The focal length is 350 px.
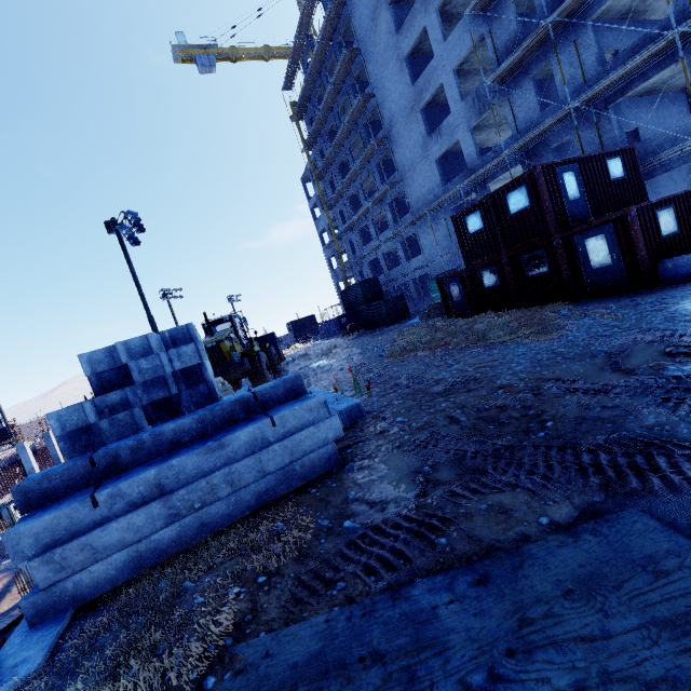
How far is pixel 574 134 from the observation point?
18.2 m

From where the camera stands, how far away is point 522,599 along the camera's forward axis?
2.34 meters

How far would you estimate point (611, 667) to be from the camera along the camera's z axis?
1.82 metres

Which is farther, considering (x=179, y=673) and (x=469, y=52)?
(x=469, y=52)

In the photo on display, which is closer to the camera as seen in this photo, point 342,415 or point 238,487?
point 238,487

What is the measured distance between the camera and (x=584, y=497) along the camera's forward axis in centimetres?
315

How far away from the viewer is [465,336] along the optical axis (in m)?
13.0

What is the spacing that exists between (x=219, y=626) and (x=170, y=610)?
76cm

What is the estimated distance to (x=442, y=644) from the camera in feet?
7.27

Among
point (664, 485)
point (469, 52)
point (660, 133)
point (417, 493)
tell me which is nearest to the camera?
point (664, 485)

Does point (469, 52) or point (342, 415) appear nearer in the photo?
point (342, 415)

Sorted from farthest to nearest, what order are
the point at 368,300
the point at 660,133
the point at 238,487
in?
1. the point at 368,300
2. the point at 660,133
3. the point at 238,487

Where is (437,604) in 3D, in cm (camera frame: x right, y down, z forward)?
(67, 188, 251)

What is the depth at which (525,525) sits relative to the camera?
9.93 feet

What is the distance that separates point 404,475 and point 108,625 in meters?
3.57

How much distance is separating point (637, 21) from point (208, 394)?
28.3 m

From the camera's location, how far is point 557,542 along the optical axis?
270 cm

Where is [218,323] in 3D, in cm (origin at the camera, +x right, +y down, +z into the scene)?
(-646, -113, 1759)

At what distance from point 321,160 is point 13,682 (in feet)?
163

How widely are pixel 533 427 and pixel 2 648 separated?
22.4 ft

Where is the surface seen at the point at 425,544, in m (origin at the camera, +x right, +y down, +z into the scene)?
(0.75, 1.87, 3.24)

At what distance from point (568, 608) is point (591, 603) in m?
0.14

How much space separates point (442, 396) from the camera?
7.18 m
